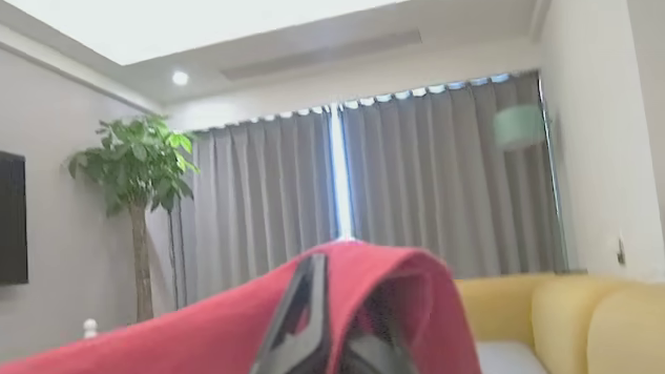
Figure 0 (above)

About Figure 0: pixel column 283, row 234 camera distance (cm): 396
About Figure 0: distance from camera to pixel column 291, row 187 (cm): 400
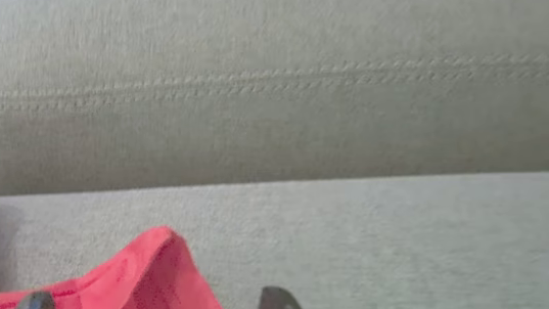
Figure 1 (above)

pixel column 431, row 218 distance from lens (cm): 21
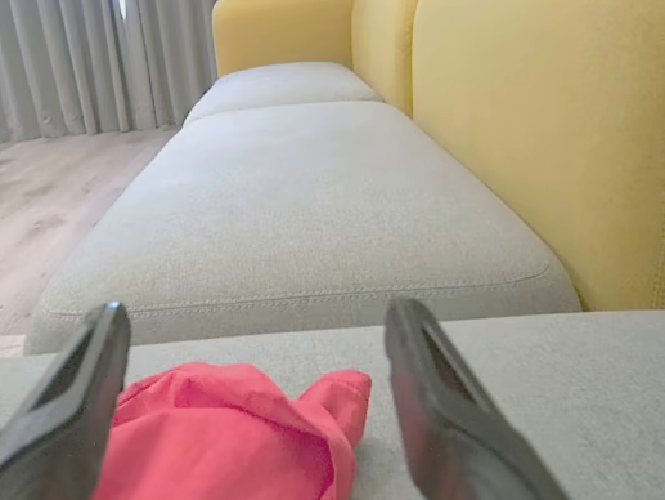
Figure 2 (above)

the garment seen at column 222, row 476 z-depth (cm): 24
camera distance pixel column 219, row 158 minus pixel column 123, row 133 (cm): -252
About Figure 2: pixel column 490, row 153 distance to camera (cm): 95
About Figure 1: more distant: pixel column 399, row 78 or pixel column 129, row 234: pixel column 399, row 78
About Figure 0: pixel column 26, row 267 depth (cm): 271
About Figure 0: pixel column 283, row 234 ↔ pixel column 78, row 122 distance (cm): 160
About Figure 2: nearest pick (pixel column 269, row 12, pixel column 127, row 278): pixel column 127, row 278
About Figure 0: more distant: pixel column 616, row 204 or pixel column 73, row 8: pixel column 73, row 8
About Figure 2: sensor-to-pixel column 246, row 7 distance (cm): 267
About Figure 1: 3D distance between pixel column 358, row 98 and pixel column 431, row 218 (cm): 12
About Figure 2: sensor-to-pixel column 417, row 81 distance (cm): 151
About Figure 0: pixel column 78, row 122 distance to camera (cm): 340
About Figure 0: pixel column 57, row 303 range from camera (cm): 295
